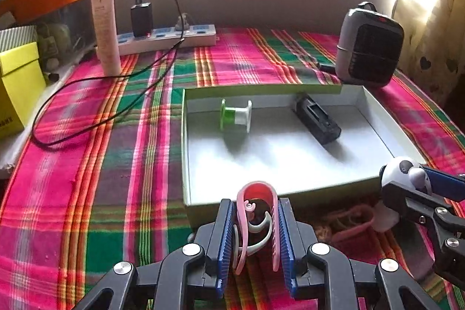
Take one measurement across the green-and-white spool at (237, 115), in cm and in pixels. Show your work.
Actual size ≈ 3.1 cm
Opposite edges: (220, 114), (251, 116)
Size in the image = √((251 − 220)² + (116 − 114)²) = 31 px
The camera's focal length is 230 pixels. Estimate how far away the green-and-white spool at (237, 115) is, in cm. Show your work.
Distance from the camera = focal length × actual size / size in the image = 230 × 3.1 / 31 = 23.0 cm
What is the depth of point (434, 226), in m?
0.09
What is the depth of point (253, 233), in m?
0.11
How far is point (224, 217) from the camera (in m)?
0.10
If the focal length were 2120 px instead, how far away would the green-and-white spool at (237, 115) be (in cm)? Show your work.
Distance from the camera = focal length × actual size / size in the image = 2120 × 3.1 / 31 = 212.0 cm
